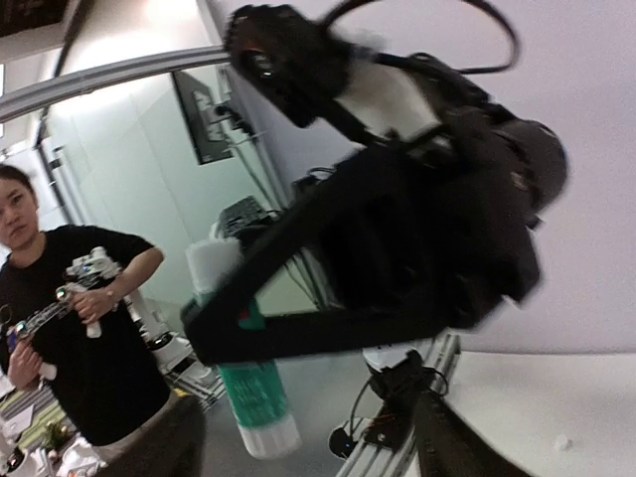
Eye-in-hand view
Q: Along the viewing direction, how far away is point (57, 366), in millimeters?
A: 679
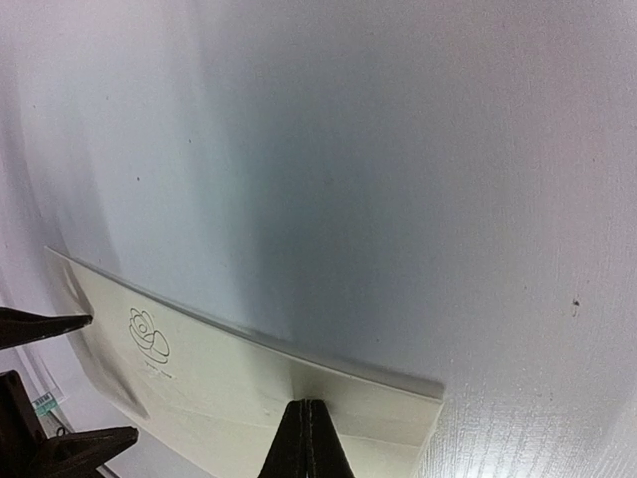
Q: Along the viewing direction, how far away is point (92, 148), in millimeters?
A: 108
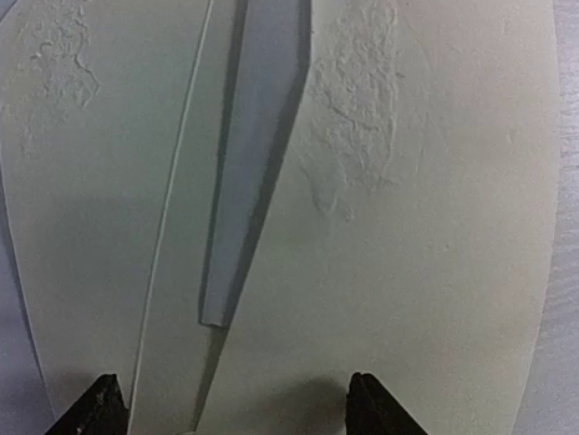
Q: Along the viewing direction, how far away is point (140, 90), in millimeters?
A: 97
